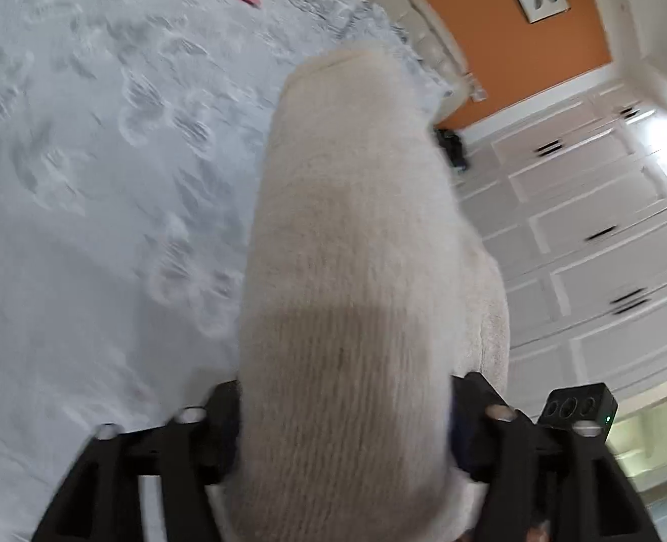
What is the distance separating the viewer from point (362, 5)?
41.39 inches

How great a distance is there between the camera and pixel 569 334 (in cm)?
130.0

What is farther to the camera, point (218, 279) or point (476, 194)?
point (476, 194)

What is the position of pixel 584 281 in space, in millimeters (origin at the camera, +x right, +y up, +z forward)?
(1398, -54, 1329)

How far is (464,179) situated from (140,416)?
97.48 inches

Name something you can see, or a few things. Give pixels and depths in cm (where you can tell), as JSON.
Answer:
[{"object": "cream knitted garment", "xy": [355, 225], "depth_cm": 9.3}, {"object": "bedspread", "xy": [66, 170]}]

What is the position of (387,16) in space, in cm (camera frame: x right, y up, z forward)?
(25.2, 123.6, 112.6)

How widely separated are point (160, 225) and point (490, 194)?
2.205 meters

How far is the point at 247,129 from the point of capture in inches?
17.03

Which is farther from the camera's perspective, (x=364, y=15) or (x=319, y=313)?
(x=364, y=15)

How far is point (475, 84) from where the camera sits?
178.7 centimetres

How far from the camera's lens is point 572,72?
1507 mm

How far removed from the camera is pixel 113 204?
0.235m

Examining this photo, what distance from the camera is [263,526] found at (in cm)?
6.8

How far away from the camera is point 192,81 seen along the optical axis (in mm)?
367

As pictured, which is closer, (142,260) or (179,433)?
(179,433)

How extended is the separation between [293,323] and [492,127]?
2677mm

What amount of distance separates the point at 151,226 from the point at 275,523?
0.893 ft
